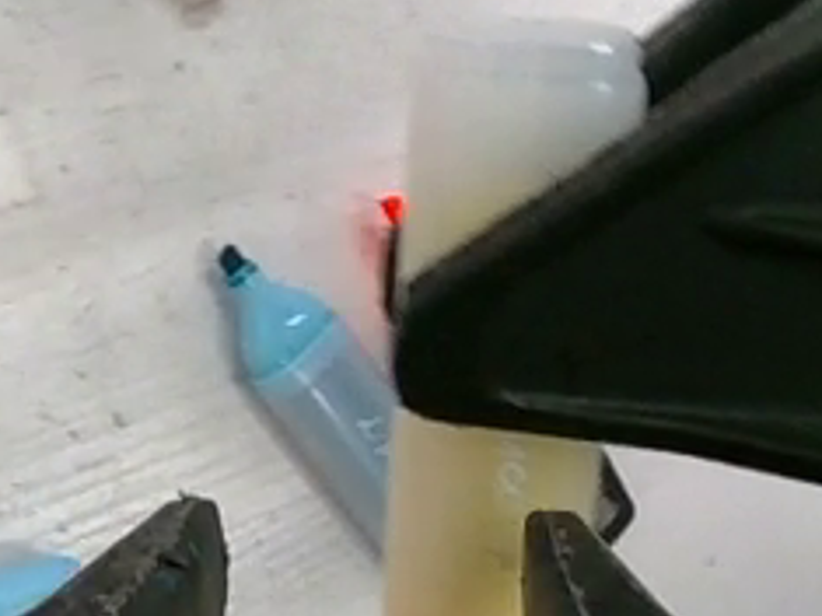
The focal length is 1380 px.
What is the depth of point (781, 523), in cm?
37.6
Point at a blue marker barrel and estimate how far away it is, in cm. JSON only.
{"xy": [306, 390], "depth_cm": 28.0}
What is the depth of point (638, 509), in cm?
34.6
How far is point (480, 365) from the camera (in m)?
0.138
